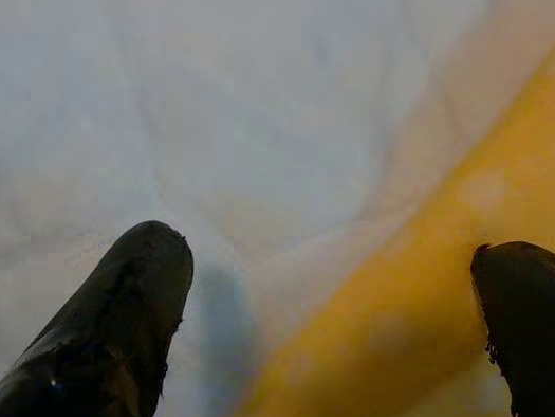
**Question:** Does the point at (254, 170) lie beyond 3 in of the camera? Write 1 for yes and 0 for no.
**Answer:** 1

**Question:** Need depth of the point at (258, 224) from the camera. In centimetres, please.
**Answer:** About 13.7 cm.

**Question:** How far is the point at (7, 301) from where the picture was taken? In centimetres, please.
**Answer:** About 14.5 cm.

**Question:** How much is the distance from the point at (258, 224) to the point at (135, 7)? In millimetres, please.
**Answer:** About 96 mm.

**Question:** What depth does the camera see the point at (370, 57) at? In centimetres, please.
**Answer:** About 15.1 cm.

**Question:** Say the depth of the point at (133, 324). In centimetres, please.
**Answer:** About 7.1 cm.

